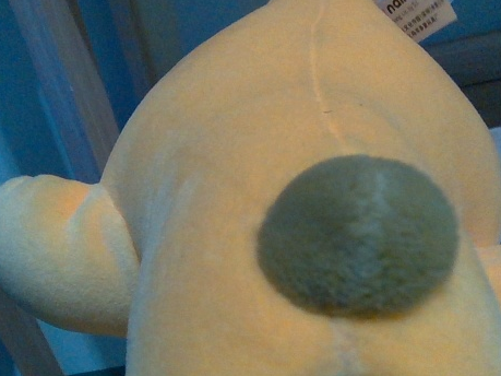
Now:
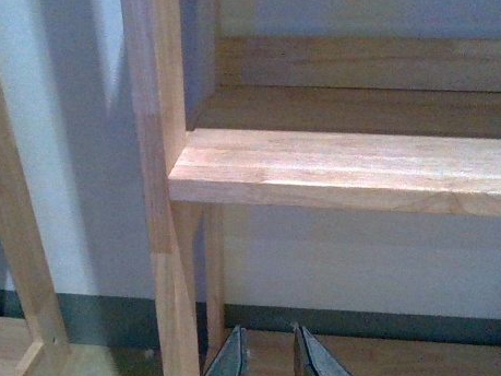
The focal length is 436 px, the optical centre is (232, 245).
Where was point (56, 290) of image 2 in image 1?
[65, 373]
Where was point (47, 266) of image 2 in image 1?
[51, 352]
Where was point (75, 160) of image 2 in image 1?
hidden
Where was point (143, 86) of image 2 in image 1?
moved
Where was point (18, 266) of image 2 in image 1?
[22, 358]
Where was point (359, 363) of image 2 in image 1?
out of view
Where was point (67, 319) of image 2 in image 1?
out of view
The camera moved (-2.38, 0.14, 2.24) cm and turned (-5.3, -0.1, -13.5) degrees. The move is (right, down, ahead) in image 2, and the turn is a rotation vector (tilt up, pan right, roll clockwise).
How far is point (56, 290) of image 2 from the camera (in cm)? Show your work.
Match in image 1: (65, 373)
Lens distortion: small
Without the rotation = (65, 373) rotated by (5.3, 0.1, 13.5) degrees = (49, 289)
Disparity in x = 49 - 56 = -7 px, too small to triangulate
Depth ≈ 75.1 cm
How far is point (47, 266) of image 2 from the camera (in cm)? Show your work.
Match in image 1: (51, 352)
Lens distortion: small
Without the rotation = (51, 352) rotated by (5.3, 0.1, 13.5) degrees = (39, 266)
Disparity in x = 39 - 47 = -8 px, too small to triangulate
Depth ≈ 69.5 cm
